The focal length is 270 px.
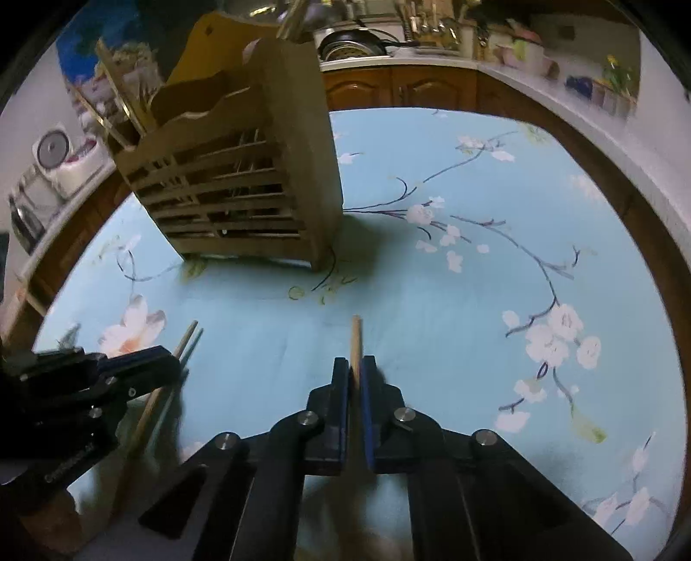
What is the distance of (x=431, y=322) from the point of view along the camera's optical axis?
13.6cm

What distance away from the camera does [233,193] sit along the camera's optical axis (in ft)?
0.44

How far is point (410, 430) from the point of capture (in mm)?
75

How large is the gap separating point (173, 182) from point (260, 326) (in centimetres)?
11.0

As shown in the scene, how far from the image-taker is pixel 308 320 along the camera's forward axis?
5.86 inches

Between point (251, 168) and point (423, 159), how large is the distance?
18.7cm

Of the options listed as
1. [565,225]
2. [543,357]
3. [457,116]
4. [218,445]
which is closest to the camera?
[218,445]

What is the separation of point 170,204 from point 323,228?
116 mm

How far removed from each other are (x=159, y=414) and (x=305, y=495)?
4.19 inches

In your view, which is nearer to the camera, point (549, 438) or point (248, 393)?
point (549, 438)

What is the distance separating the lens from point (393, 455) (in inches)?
2.63

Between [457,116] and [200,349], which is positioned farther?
[457,116]

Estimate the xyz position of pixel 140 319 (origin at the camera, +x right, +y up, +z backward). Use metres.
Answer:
(-0.177, -0.020, -0.173)

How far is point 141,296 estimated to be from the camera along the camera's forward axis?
0.19 meters

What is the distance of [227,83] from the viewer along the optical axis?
0.391 feet

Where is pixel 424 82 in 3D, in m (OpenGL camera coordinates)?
(0.298, 0.865, -0.788)

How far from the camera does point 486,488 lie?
52mm

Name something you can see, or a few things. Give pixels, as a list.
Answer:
- rice cooker (56, 159)
